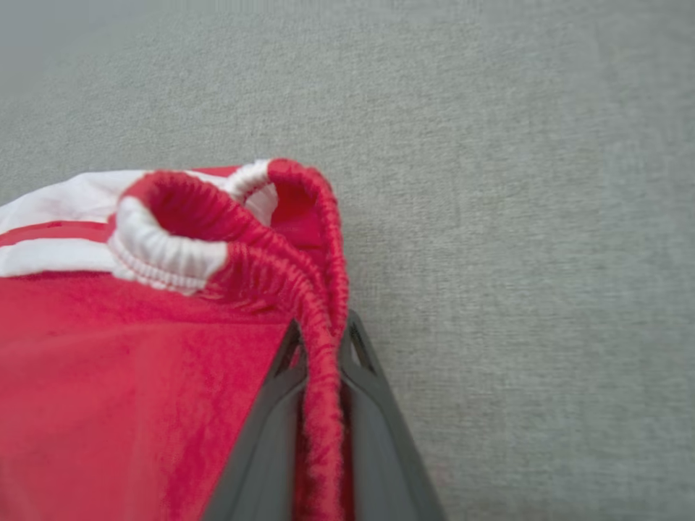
So how much further back is the spot at (692, 31) than the spot at (692, 417), then? [inches] Roughly is fine. Just the number.
2
Now determine: the spot at (305, 144) or the spot at (415, 238), which is farther from the camera?
spot at (305, 144)
The spot at (397, 150) — depth? [inches] Roughly is fine. Just the number.
6
How far back from the lens is the spot at (203, 339)? [inches] Roughly is fine. Just the number.
5
Compute the depth of the spot at (568, 391) in camera coordinates. [inches] Roughly is fine. Just the number.
4
